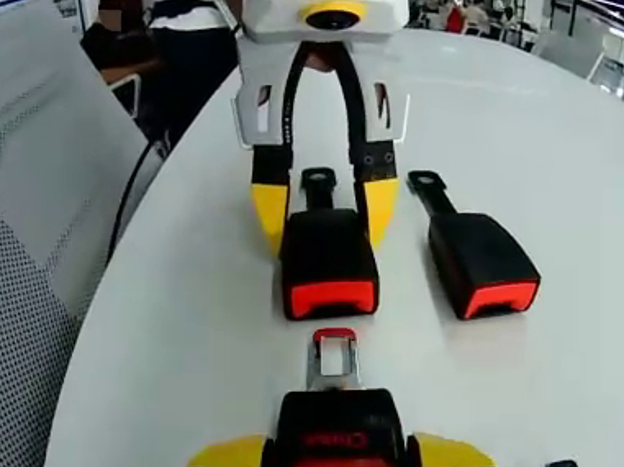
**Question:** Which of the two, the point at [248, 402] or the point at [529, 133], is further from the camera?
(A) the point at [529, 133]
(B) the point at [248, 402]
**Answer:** A

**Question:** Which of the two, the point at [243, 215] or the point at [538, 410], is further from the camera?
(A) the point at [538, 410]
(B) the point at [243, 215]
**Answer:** B

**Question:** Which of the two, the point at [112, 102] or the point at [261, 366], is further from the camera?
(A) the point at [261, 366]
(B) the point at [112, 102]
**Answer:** B

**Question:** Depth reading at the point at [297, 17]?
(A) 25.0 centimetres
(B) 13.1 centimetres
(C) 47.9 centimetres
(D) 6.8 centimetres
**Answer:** B

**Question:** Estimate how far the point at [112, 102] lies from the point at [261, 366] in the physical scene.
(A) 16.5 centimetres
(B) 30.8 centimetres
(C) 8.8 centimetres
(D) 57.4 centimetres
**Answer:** B

